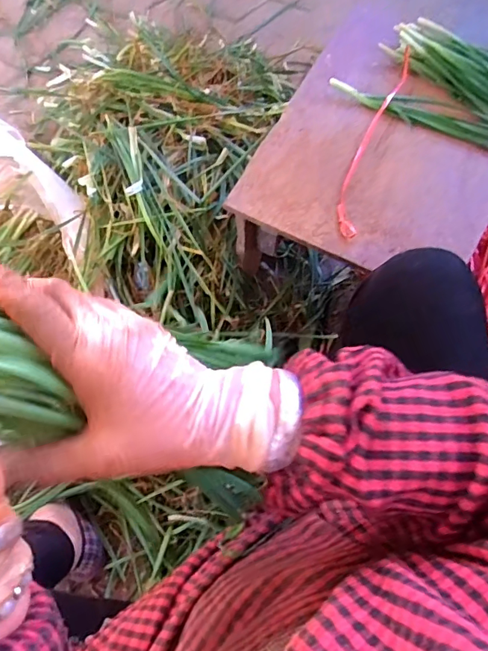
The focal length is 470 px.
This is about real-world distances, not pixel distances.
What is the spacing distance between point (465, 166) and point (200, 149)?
17.02 inches

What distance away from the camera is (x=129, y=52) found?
923mm

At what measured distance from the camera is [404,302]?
0.48 metres

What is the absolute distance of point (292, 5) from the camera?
4.144ft

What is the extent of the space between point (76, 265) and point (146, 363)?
1.826 feet

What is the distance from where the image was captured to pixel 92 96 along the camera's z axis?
869 millimetres

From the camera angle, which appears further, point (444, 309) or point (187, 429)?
point (444, 309)

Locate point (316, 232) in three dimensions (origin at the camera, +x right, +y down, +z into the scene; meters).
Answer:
(0.096, -0.123, 0.620)

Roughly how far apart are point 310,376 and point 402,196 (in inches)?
18.78

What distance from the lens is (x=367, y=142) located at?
67.5 centimetres

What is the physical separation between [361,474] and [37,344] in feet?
0.60

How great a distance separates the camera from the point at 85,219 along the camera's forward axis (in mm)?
764

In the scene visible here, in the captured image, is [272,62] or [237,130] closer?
[237,130]

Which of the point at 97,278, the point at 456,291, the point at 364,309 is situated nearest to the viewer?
the point at 456,291

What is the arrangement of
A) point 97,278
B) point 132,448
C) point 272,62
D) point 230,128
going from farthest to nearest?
point 272,62, point 230,128, point 97,278, point 132,448

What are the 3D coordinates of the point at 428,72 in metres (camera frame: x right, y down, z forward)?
(0.286, -0.394, 0.730)

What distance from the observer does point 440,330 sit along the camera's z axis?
46.7 cm

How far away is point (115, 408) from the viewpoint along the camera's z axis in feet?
0.81

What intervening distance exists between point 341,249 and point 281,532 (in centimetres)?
36.2

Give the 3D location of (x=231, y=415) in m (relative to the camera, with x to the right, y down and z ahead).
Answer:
(-0.007, 0.049, 0.258)

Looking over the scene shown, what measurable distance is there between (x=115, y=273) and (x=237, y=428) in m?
0.60

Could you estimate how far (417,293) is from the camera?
0.47 metres
